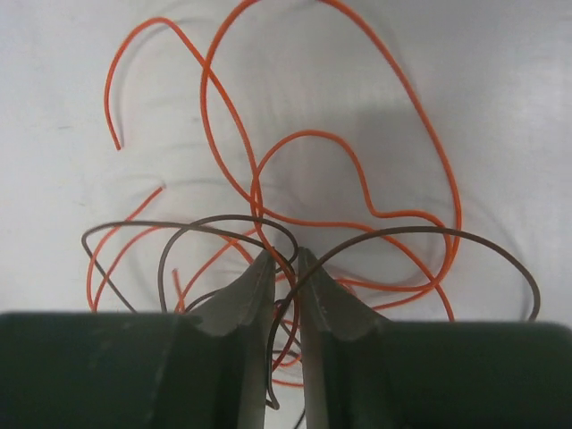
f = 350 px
Query: how far between point (x=408, y=270) and point (x=412, y=130)
(in centimeters)
Result: The distance is about 5 centimetres.
Query: Please report the distance between the lens and point (x=349, y=63). (in centimeters)
Result: Maybe 12 centimetres.
Query: how far away is point (x=145, y=150) from the camera in this shot
(in centimeters)
Result: I'd estimate 17 centimetres.
Query: am i right that point (x=412, y=130) is further from camera than point (x=46, y=287)
(yes/no)
Result: no
Query: Is point (x=408, y=270) or is point (x=77, y=118) the farther one from the camera?
Result: Point (x=77, y=118).
Query: How far off is point (x=180, y=48) from whoever took this picture? (in centimeters)
Result: Point (x=180, y=48) sits about 14 centimetres away.
Query: What is the true 3D distance from point (x=77, y=118) to point (x=46, y=287)? (in centimeters)
Result: Somewhere around 14 centimetres.
